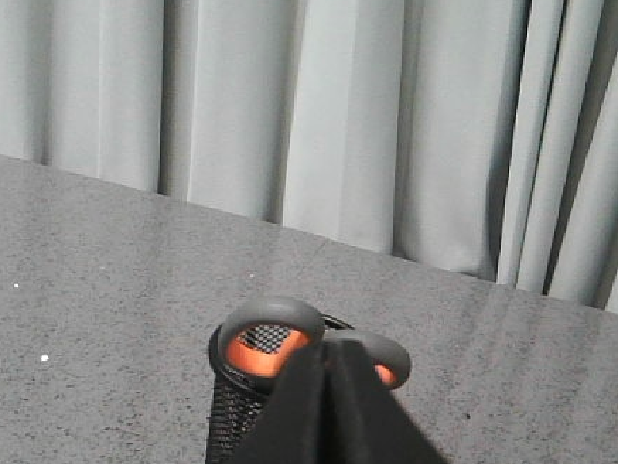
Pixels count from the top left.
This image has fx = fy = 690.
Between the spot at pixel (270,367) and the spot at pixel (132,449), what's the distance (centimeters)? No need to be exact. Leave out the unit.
16
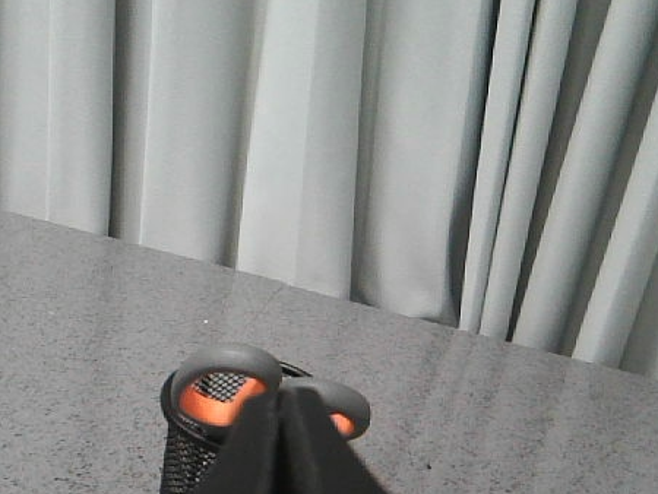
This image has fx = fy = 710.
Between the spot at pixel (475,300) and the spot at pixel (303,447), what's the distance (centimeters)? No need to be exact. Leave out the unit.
67
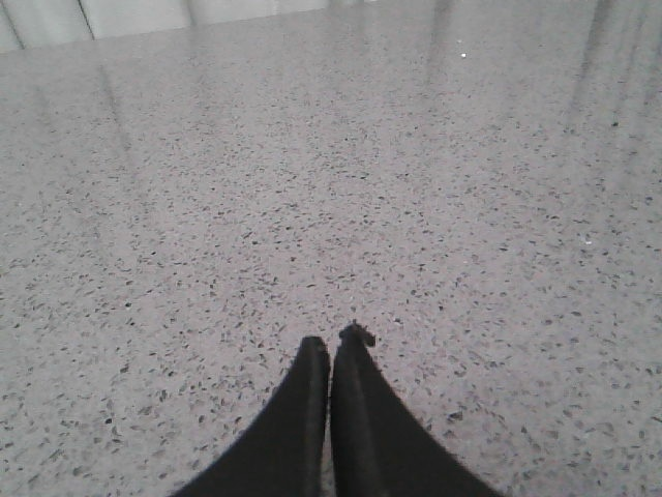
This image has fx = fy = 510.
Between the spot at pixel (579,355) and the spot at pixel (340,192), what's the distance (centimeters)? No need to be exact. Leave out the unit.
13
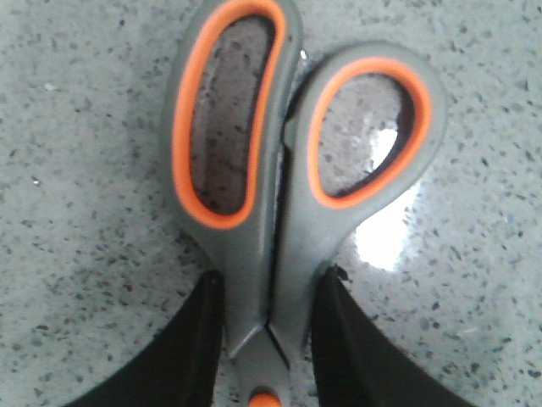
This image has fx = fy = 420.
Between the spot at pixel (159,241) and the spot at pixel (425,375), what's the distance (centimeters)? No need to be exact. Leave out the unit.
8
